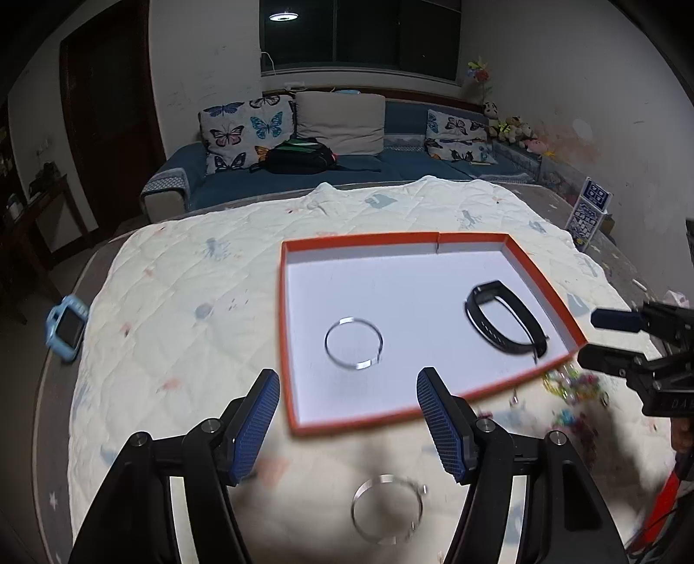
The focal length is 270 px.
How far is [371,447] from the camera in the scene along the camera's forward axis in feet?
0.557

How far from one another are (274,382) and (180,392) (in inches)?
5.56

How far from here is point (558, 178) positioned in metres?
1.265

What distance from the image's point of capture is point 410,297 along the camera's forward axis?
0.265 metres

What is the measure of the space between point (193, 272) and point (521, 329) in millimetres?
383

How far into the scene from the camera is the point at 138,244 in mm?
332

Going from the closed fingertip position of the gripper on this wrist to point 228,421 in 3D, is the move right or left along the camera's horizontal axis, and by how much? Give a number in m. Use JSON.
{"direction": "left", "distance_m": 0.041}

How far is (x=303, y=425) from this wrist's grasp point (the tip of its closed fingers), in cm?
5.4

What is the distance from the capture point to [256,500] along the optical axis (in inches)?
5.41

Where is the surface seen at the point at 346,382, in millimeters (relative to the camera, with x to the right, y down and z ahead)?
(-1, 63, 204)

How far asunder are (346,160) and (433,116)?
876 mm

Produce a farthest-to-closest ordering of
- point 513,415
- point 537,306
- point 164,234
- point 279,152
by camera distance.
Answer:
point 279,152 → point 164,234 → point 537,306 → point 513,415

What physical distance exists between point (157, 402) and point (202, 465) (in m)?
0.183

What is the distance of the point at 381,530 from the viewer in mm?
128

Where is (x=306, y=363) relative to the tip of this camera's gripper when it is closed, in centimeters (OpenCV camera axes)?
(-3.3, 1.6, 8.1)

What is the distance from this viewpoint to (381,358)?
8.59 inches

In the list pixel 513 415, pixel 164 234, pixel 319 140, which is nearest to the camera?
pixel 513 415

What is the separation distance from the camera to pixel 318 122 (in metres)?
1.428

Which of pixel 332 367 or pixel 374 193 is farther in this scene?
pixel 374 193

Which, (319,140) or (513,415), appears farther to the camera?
(319,140)

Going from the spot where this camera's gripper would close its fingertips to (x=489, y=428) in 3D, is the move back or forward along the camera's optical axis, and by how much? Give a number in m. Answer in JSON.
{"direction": "back", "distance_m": 0.060}

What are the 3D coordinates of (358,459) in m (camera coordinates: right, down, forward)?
(0.007, 0.110, 0.164)

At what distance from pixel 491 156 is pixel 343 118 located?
1198 mm

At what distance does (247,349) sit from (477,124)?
7.938 ft

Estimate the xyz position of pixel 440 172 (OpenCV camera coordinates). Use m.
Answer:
(0.570, -0.794, 1.435)

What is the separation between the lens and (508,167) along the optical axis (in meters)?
1.646

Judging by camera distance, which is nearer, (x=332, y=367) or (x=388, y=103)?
(x=332, y=367)
